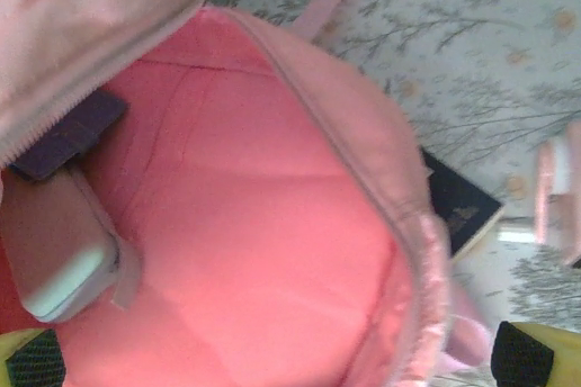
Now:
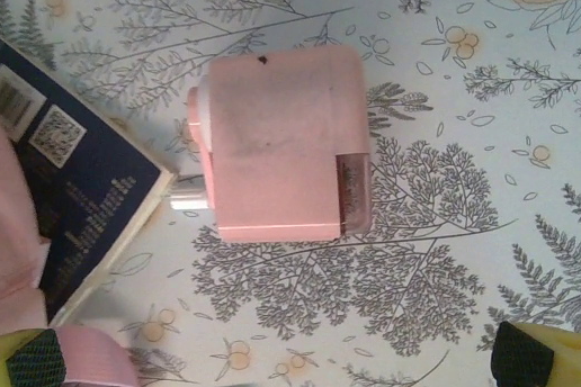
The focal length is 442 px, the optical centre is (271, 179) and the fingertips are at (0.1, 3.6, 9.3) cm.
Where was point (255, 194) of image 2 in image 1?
out of view
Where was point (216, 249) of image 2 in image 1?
[534, 279]
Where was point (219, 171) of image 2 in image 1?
[579, 199]
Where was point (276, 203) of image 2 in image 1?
out of view
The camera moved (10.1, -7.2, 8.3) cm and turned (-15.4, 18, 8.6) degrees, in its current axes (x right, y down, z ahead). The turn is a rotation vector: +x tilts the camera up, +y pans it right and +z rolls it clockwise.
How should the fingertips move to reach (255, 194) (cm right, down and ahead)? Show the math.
Same point in image 1: out of view, so can't triangulate
Depth by eye ~ 17.3 cm
Right of the camera = (x - centre x) * depth / focal length = (255 - 271) * 17.3 / 442 = -0.6 cm
Down from the camera = (y - centre y) * depth / focal length = (194 - 179) * 17.3 / 442 = 0.6 cm
Offset = (right, down, depth) - fingertips = (-0.6, 0.6, 17.3) - (0.1, 3.6, 9.3) = (-0.7, -3.0, 8.0) cm
Is that point where the fingertips would close? no
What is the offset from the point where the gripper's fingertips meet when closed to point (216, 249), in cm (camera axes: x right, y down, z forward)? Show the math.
Same point in image 1: (534, 279)
Lens distortion: small
With the camera's turn undone = (534, 279) rotated by (15.4, -18, -8.6) degrees = (371, 128)
Parallax in x = 371 - 216 = 155 px
Pixels from centre = 371 - 271 = 100 px
Depth = (focal length * move right - pixels from centre * move ahead) / parallax = (442 * 10.1 - 100 * 8.3) / 155 = (4464.2 - 830) / 155 = 3634.2 / 155 = 23.4 cm
Right of the camera = (x - centre x) * depth / focal length = (216 - 271) * 23.4 / 442 = -2.9 cm
Down from the camera = (y - centre y) * depth / focal length = (249 - 179) * 23.4 / 442 = 3.7 cm
Offset = (right, down, depth) - fingertips = (-2.9, 3.7, 23.4) - (0.1, 3.6, 9.3) = (-3.0, 0.1, 14.1) cm
Is that point where the fingertips would close? no
